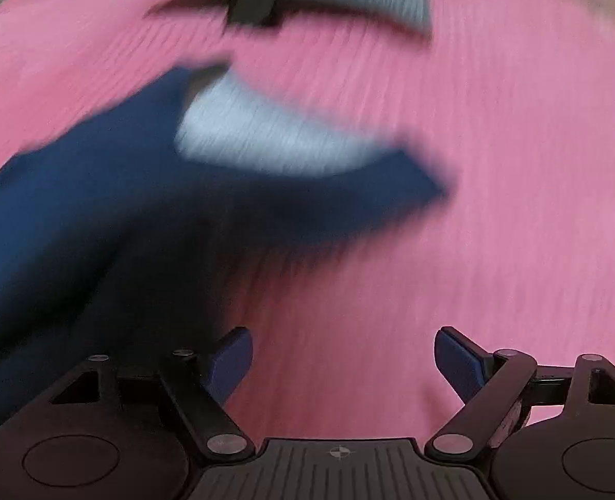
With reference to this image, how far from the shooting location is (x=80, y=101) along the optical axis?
0.38 m

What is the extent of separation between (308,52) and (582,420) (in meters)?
0.47

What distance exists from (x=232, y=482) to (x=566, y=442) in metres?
0.06

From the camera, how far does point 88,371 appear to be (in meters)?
0.08

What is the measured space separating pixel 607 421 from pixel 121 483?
86mm

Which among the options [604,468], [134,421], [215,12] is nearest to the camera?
[604,468]

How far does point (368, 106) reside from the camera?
0.38 m

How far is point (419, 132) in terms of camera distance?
364mm

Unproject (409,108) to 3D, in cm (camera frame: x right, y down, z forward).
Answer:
(10.7, -15.1, 38.2)

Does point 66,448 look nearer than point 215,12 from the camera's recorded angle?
Yes

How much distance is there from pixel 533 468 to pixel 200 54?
49.6cm

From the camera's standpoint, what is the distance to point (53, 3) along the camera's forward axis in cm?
56.3

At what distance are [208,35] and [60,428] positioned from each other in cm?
50.5

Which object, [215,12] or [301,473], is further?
[215,12]

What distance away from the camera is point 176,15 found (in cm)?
47.7

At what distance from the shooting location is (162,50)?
16.81 inches

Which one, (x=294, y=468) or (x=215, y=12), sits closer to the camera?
(x=294, y=468)

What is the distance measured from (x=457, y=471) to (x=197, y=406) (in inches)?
2.00

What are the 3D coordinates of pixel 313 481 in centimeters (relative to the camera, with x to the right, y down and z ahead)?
(0.0, 3.5, 5.1)

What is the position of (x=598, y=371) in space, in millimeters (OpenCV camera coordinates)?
(73, 32, 74)

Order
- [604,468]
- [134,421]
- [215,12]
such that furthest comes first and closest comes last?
1. [215,12]
2. [134,421]
3. [604,468]

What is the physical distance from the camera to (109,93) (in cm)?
38.4

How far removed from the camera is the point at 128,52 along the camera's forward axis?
427 millimetres
